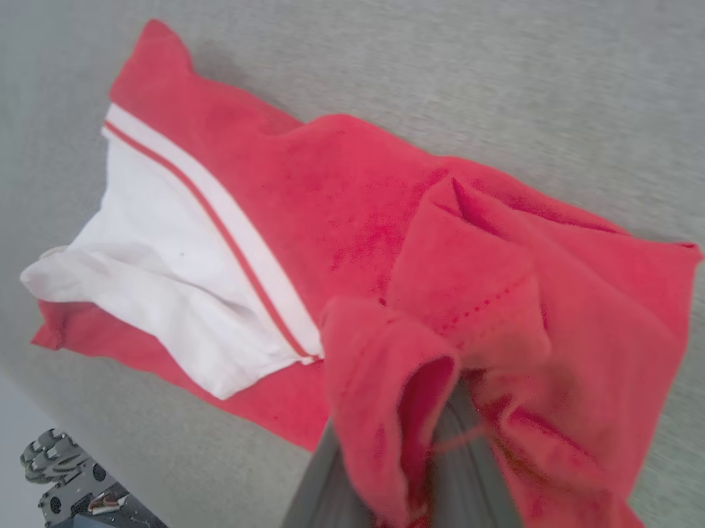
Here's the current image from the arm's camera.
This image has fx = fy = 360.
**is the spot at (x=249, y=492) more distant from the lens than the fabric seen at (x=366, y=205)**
yes

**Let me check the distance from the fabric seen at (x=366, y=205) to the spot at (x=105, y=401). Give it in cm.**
21.1cm

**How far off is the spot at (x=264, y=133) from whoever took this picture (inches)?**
The camera is 6.7in from the spot at (x=264, y=133).

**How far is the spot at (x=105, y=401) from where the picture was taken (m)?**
The spot at (x=105, y=401) sits about 0.239m away.

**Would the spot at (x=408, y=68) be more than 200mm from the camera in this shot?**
no

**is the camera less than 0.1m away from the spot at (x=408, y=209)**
no

